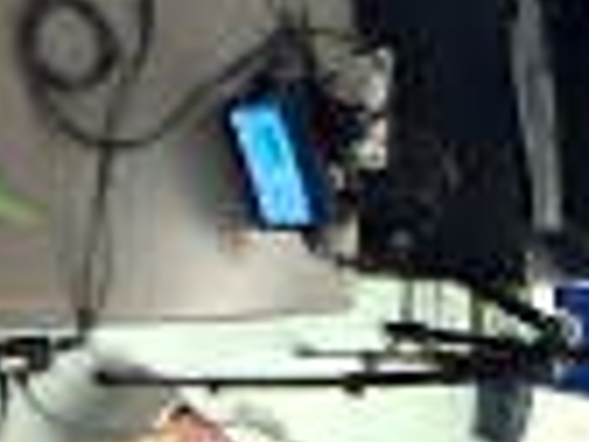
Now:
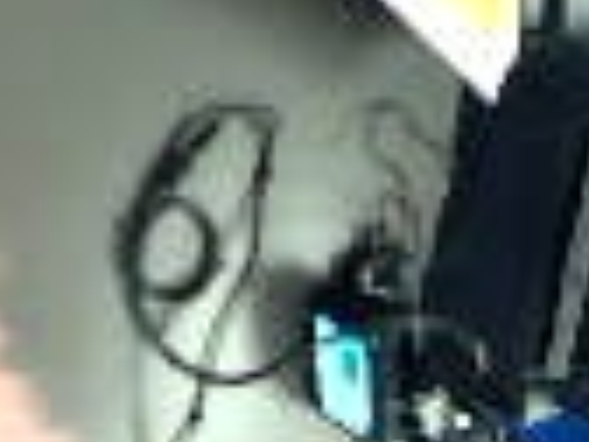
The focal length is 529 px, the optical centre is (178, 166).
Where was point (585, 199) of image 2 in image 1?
[524, 46]
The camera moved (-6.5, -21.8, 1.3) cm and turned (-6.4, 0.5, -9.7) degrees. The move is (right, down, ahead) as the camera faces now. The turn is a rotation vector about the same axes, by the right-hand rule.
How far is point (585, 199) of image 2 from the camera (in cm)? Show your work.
Same point in image 1: (524, 46)
Lens distortion: too large to triangulate
Depth ~ 66.8 cm
